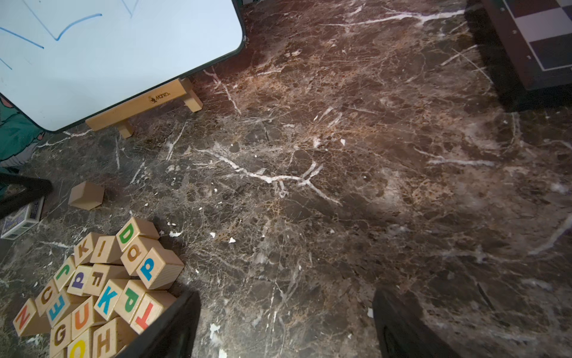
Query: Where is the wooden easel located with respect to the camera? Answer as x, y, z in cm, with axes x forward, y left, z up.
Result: (29.0, 15.3, 12.8)
